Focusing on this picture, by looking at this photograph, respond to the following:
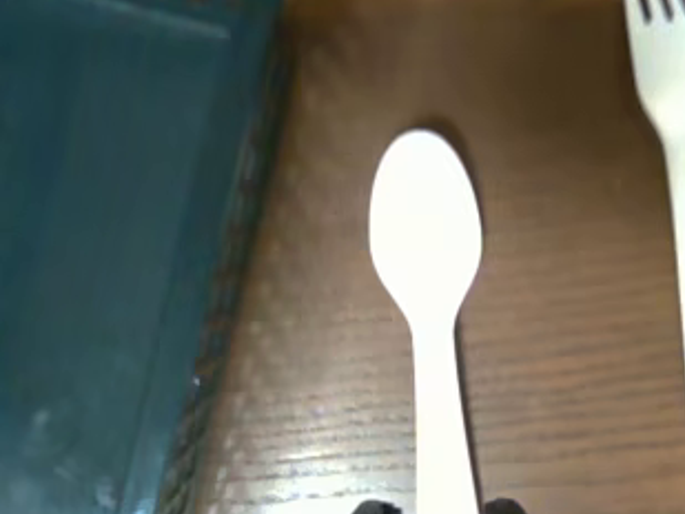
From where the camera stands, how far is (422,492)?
0.728 feet

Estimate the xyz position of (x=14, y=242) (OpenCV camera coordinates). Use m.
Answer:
(-0.100, -0.004, 0.236)

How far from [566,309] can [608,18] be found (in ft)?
0.293

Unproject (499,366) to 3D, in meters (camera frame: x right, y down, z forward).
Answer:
(0.049, 0.034, 0.218)

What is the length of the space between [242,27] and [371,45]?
0.124 ft

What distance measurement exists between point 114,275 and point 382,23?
4.45 inches

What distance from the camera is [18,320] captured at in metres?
0.236

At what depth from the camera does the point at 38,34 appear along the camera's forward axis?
23.5 centimetres

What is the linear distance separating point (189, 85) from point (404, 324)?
0.321 ft

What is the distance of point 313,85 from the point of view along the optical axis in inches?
8.88

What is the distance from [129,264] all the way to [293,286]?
2.00 inches

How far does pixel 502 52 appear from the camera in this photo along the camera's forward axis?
0.713 ft

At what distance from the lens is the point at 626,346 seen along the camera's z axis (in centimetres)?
21.3

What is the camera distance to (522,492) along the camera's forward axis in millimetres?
218

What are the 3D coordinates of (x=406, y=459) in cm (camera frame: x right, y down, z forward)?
(2.0, 6.4, 22.3)

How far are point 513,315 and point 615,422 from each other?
1.82 inches

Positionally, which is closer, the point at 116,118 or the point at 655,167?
the point at 655,167

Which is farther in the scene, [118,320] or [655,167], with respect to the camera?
[118,320]

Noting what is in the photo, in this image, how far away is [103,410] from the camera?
233 millimetres

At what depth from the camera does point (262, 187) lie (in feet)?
0.748
